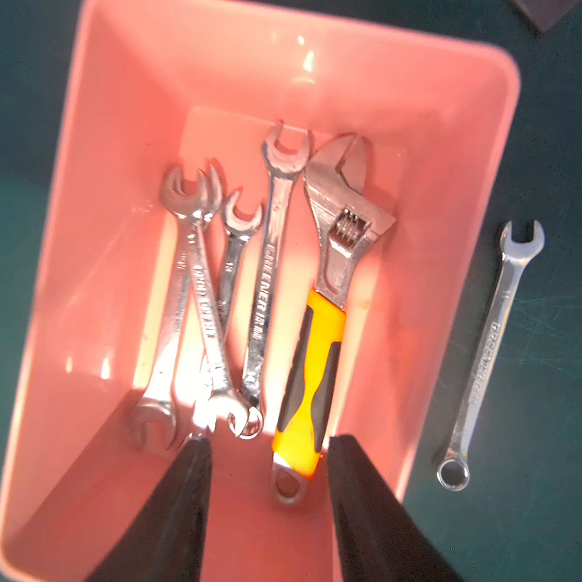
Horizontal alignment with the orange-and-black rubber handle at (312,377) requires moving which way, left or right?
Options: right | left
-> right
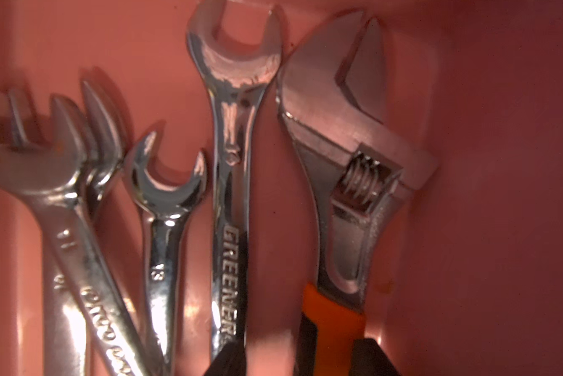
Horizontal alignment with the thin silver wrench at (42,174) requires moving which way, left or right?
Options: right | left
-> left
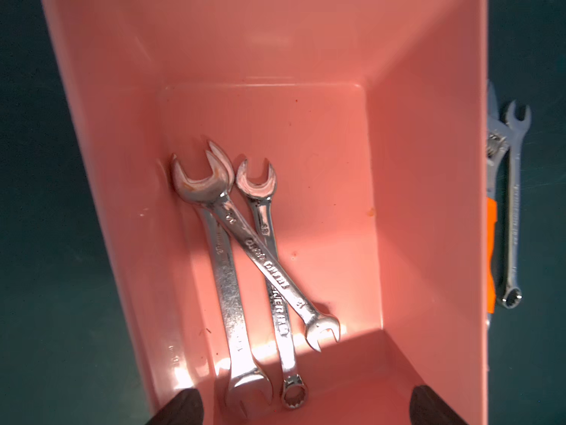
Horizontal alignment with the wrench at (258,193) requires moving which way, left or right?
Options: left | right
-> left
